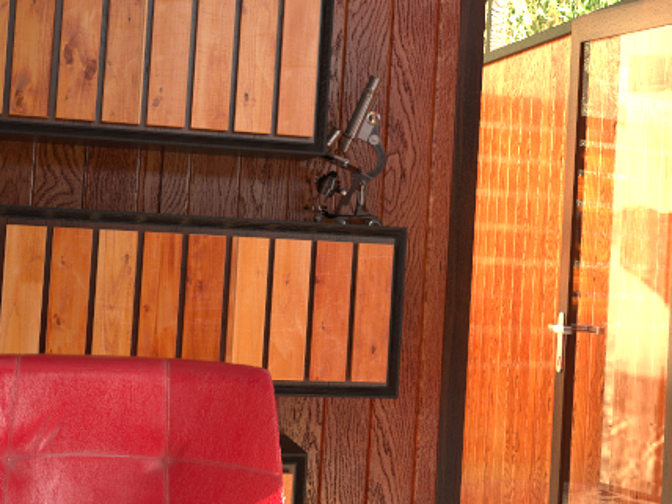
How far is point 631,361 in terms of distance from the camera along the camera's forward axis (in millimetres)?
3941

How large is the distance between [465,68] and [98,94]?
0.96 m

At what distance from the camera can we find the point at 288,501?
3.12 meters

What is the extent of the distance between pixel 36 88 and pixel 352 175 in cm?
73

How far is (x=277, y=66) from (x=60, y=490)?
119 centimetres

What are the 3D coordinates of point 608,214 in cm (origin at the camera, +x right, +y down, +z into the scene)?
(81, -11, 409)

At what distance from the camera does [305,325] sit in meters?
3.12

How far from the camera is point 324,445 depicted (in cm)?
346

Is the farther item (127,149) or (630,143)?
(630,143)

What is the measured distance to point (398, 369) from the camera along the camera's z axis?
3.18m

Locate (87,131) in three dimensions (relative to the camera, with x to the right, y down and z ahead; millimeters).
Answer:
(-530, -261, 3043)

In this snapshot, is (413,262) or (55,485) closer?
(55,485)

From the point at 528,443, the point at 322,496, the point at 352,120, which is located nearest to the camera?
the point at 352,120

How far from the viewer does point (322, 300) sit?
313 cm

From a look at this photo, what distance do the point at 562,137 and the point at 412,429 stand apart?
1692mm

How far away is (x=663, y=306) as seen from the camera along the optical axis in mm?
3809

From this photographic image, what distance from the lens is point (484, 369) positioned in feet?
18.3

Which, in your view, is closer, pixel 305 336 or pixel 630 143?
pixel 305 336

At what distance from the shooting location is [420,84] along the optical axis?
3.49m

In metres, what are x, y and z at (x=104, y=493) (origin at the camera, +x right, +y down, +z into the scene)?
(-0.37, 0.39, 2.30)

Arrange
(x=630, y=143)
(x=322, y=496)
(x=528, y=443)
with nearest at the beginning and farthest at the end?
(x=322, y=496) → (x=630, y=143) → (x=528, y=443)

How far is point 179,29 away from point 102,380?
102 cm

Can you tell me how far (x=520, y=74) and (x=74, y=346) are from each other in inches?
109
